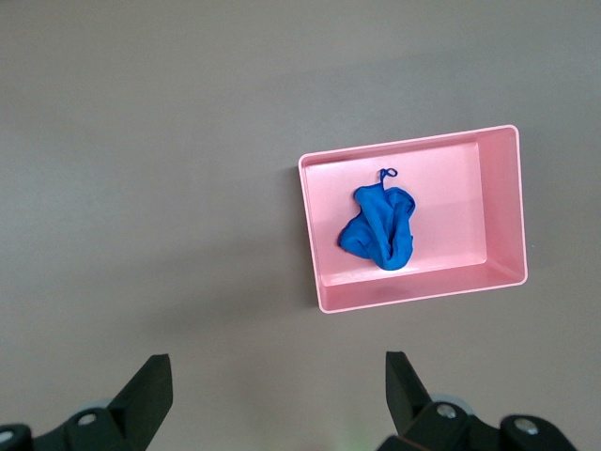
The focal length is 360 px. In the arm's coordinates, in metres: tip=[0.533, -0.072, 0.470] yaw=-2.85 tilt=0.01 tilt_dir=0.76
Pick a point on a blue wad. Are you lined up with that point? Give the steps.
Blue wad: pixel (379, 229)
Spot straight below the gripper: (296, 228)
Error right in the picture ≈ 0.132 m
Error up in the picture ≈ 0.004 m
Picture right, in the arm's axes = (cos(yaw), sin(yaw)) = (cos(-2.85), sin(-2.85)) = (-0.958, -0.287)
Picture up, in the arm's axes = (-sin(yaw), cos(yaw)) = (0.287, -0.958)
Move = error right · picture right + error up · picture up = 0.132 · (-0.958, -0.287) + 0.004 · (0.287, -0.958) = (-0.125, -0.042) m
Goal = tip + move = (0.533, -0.072) + (-0.125, -0.042) = (0.408, -0.114) m
Distance to move = √((-0.125)² + (-0.042)²) = 0.132 m
Lined up (within 0.02 m)? 0.132 ≥ 0.02, so no
